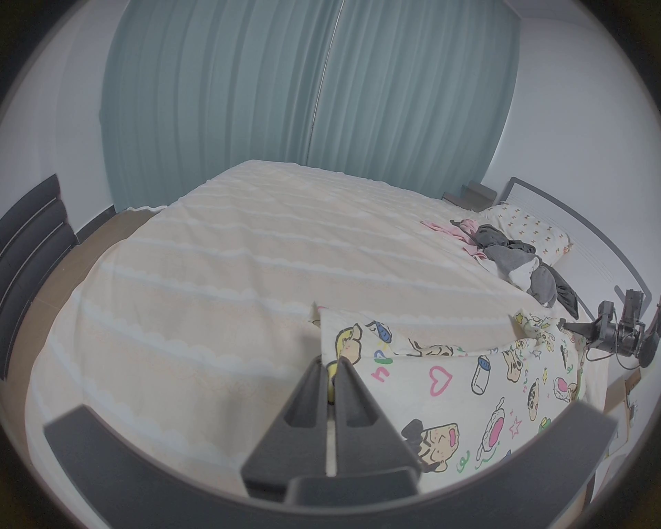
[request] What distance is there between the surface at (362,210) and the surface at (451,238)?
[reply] 31.3 cm
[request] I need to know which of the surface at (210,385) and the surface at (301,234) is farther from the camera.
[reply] the surface at (301,234)
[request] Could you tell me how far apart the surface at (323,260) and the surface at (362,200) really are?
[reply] 38.2 cm
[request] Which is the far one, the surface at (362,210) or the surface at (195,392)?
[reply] the surface at (362,210)
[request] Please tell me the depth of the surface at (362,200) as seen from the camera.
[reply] 57.4 cm
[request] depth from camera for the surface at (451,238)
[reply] 50.1 cm
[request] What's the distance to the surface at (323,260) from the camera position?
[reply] 27.7 cm
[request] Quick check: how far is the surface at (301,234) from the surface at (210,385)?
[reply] 26.8 cm
